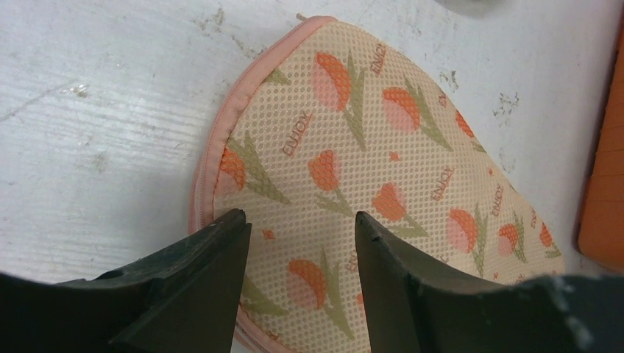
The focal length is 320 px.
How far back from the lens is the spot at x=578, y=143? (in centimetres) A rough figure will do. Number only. 32
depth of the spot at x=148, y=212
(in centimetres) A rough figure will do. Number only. 15
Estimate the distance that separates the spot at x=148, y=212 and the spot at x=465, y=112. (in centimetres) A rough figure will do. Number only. 23
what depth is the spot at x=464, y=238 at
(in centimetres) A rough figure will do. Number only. 20
